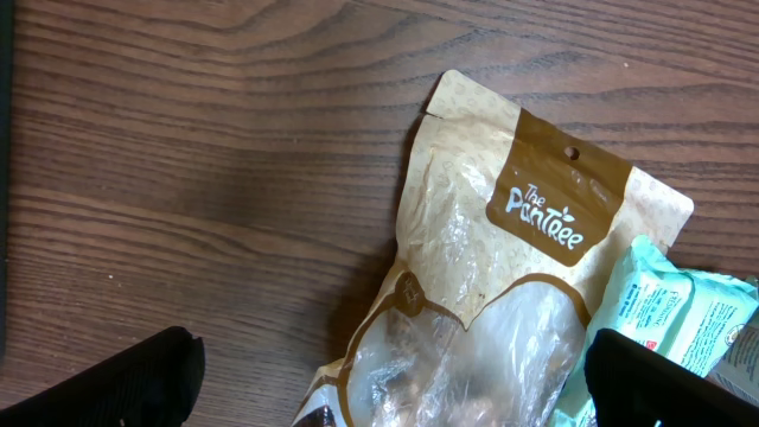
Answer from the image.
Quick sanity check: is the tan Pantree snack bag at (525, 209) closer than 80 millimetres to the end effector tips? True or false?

false

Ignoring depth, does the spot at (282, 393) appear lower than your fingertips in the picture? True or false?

true

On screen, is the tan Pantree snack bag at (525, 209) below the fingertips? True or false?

false

